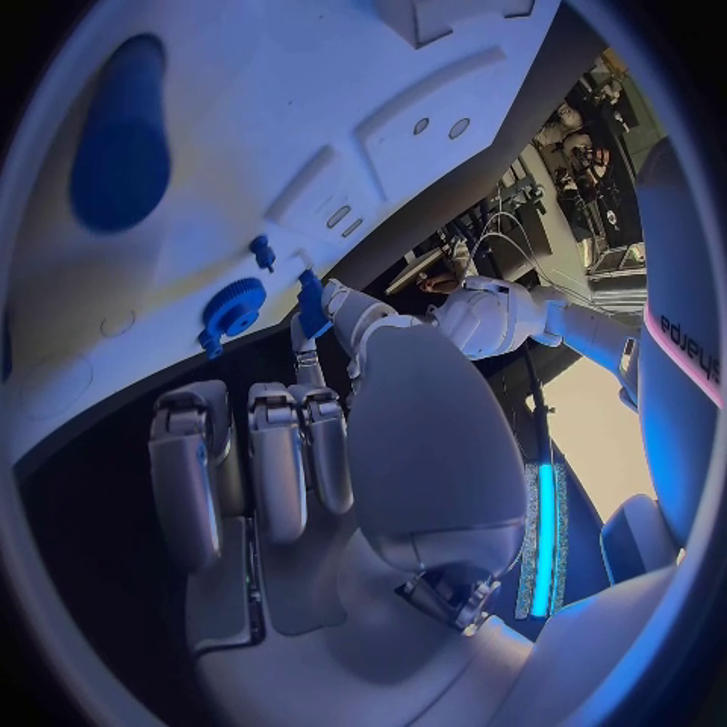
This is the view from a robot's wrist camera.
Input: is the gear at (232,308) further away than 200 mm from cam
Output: No.
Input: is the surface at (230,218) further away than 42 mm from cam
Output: Yes.
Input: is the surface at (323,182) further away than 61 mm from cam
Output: Yes.
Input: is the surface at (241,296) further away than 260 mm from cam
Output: No.
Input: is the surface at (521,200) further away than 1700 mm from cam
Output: No.
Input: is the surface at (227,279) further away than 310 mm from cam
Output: No.
